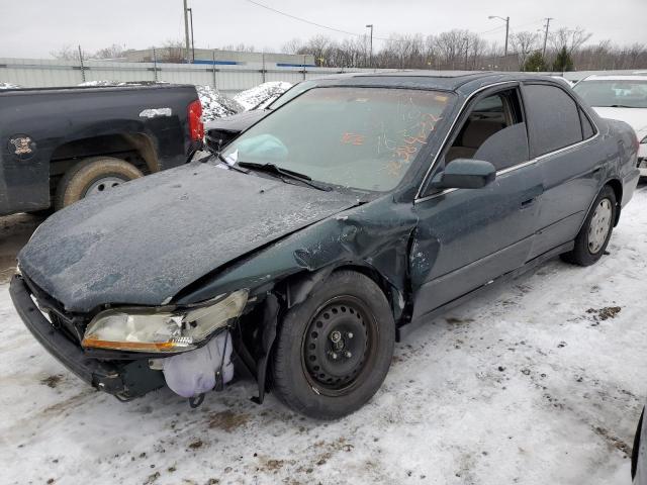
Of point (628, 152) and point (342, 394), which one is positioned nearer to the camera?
point (342, 394)

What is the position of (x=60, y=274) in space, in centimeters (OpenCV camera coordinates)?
(-121, 15, 237)

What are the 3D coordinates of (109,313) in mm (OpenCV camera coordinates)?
(-872, 291, 2105)

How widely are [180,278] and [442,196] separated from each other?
1524mm

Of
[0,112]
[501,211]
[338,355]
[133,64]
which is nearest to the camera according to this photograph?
[338,355]

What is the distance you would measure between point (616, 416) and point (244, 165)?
2.54 meters

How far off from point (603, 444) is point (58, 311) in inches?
102

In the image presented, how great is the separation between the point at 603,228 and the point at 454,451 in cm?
301

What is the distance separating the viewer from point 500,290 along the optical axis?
411 centimetres

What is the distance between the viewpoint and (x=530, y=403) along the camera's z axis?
8.99 ft

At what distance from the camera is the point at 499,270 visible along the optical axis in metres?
3.39

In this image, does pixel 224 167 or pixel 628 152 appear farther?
pixel 628 152

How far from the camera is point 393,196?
271 cm

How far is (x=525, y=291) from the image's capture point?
409 cm

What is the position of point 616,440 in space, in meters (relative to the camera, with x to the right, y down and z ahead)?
(1.41, 0.95, 2.49)

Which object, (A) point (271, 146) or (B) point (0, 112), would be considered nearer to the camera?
(A) point (271, 146)

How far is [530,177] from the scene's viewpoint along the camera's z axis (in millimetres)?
3434

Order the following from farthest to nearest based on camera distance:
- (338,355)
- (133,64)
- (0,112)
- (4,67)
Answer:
(133,64), (4,67), (0,112), (338,355)

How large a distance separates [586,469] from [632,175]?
336cm

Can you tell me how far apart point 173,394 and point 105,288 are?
35.9 inches

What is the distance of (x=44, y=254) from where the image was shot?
8.56 ft

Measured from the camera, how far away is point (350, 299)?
2.51 m

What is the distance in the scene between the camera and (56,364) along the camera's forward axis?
3.07m
